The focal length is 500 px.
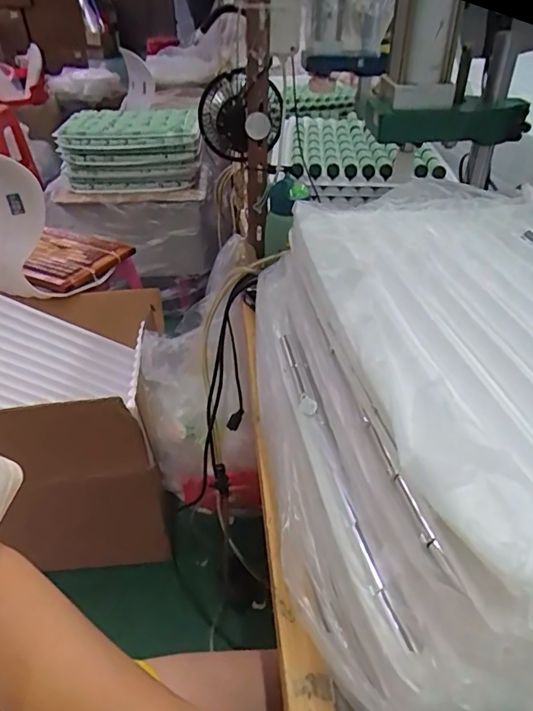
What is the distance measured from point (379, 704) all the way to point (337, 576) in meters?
0.078

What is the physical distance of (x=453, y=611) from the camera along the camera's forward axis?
10.30 inches

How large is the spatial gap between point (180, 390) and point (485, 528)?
2.434 ft

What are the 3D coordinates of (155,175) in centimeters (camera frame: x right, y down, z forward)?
(-37.2, -59.9, 167.5)

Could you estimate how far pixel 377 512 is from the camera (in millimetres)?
331

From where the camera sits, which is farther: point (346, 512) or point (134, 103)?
point (134, 103)

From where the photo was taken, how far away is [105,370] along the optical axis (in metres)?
1.120

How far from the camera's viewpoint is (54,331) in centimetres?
110.8

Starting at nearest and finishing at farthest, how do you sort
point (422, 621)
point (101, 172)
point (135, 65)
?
point (422, 621) < point (101, 172) < point (135, 65)

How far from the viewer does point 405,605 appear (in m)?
0.288

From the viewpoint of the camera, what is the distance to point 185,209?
1.657 meters

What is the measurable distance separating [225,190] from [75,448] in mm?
710

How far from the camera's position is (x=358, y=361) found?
34.1 centimetres

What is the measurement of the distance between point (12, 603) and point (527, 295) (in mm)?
440

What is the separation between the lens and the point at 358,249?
0.462 meters

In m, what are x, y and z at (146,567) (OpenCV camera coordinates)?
(-0.264, 0.467, 1.103)

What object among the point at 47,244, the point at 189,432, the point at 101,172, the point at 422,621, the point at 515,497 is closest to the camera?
the point at 515,497

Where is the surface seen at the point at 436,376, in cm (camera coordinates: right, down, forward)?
(10.8, 1.3, 32.0)

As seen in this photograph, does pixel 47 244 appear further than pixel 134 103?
No

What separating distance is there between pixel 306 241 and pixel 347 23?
3.727ft

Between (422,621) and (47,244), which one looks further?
(47,244)

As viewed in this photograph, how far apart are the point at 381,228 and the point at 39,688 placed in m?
0.470

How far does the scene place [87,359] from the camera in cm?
110.5
